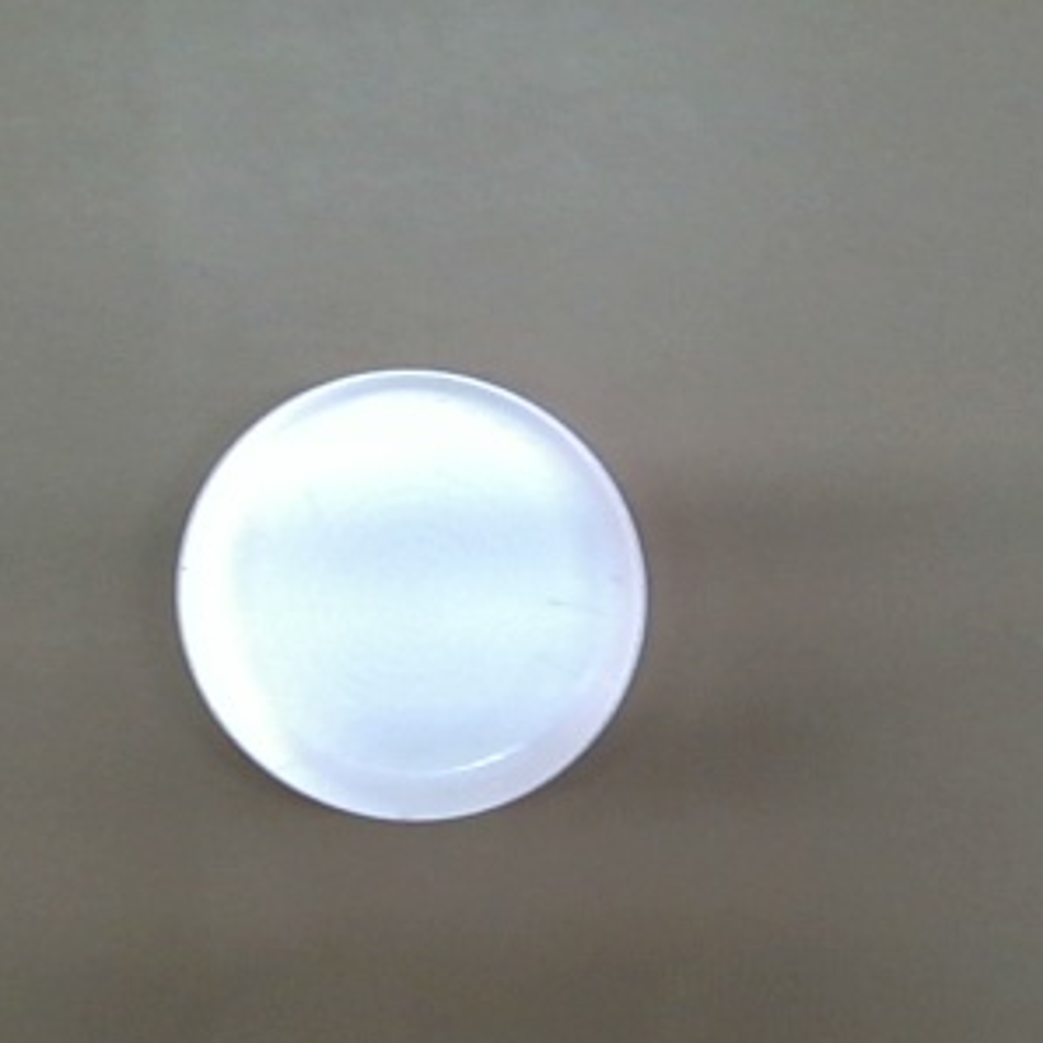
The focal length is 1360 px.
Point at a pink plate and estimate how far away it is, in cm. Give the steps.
Pixel: (418, 593)
Endpoints: (176, 596), (645, 596)
Size in pixels = 645 - 176 = 469 px
Real size: about 18.8 cm
Depth = focal length * real size / size in pixels = 1360 * 18.8 / 469 = 54.5 cm
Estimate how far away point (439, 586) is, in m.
0.56
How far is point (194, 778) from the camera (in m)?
0.58
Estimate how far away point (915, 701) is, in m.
0.57
